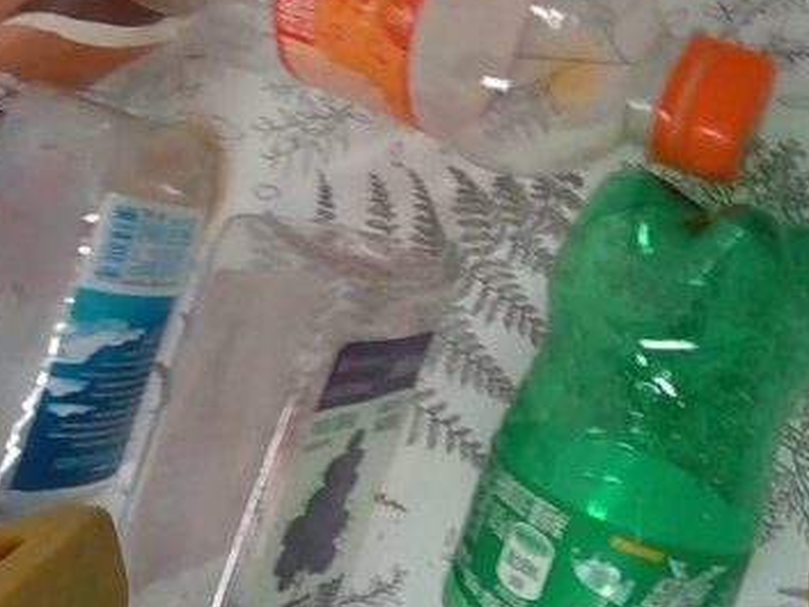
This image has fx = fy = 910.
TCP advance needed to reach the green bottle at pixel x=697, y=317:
8 cm.
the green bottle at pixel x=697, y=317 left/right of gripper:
Right.
